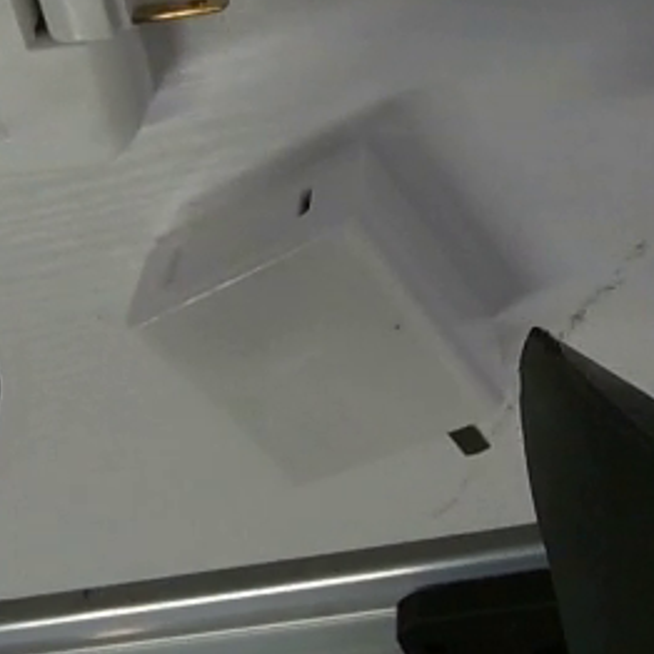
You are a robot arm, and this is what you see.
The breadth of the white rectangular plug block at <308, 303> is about 67 millimeters.
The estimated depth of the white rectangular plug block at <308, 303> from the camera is 183 millimeters.
